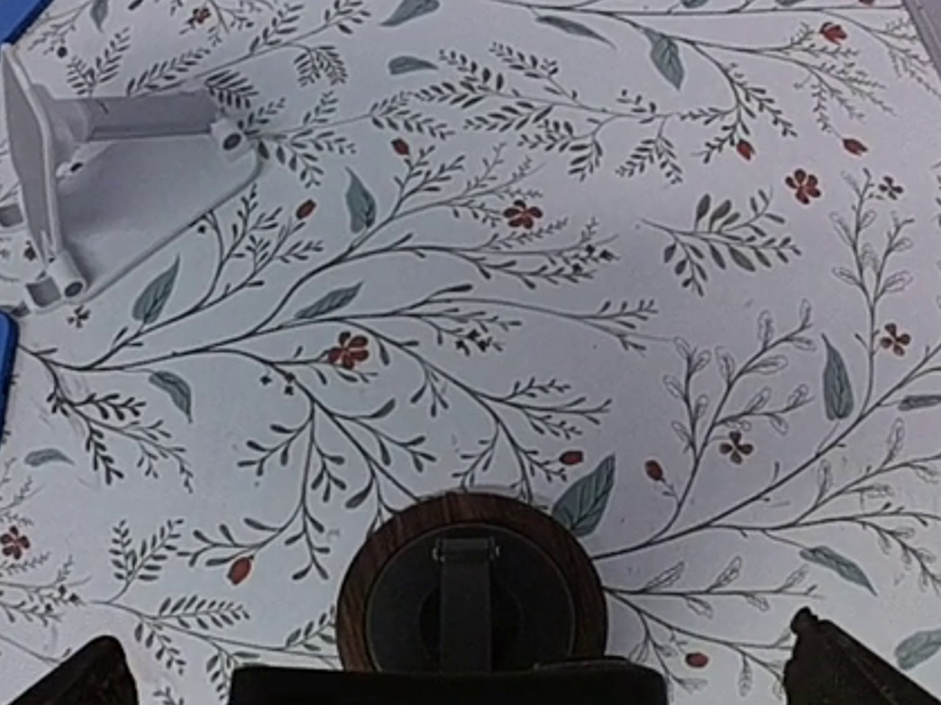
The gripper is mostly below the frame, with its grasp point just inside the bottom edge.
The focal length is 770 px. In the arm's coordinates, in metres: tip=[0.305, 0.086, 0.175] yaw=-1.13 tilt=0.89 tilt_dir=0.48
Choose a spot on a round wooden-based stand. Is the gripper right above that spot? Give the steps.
Round wooden-based stand: pixel (472, 582)
Going straight down, the gripper lands at: (465, 679)
Offset right in the image ≈ -0.004 m
Offset up in the image ≈ 0.024 m
Image right, in the arm's axes = (cos(yaw), sin(yaw)) = (cos(-1.13), sin(-1.13)) = (0.427, -0.904)
Image up, in the arm's axes = (-sin(yaw), cos(yaw)) = (0.904, 0.427)
Move = offset right * image right + offset up * image up = -0.004 * (0.427, -0.904) + 0.024 * (0.904, 0.427) = (0.020, 0.014) m
Goal = tip + move = (0.305, 0.086) + (0.020, 0.014) = (0.325, 0.100) m
Distance to move = sqrt(0.020^2 + 0.014^2) = 0.024 m
Lined up (within 0.02 m)? 0.024 >= 0.02, so no
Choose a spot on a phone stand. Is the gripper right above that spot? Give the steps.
Phone stand: pixel (117, 174)
Going straight down, the gripper lands at: (465, 679)
Offset right in the image ≈ -0.168 m
Offset up in the image ≈ 0.206 m
Image right, in the arm's axes = (cos(yaw), sin(yaw)) = (cos(-1.13), sin(-1.13)) = (0.427, -0.904)
Image up, in the arm's axes = (-sin(yaw), cos(yaw)) = (0.904, 0.427)
Move = offset right * image right + offset up * image up = -0.168 * (0.427, -0.904) + 0.206 * (0.904, 0.427) = (0.114, 0.240) m
Goal = tip + move = (0.305, 0.086) + (0.114, 0.240) = (0.419, 0.326) m
Distance to move = sqrt(0.114^2 + 0.240^2) = 0.266 m
Lined up (within 0.02 m)? 0.266 >= 0.02, so no
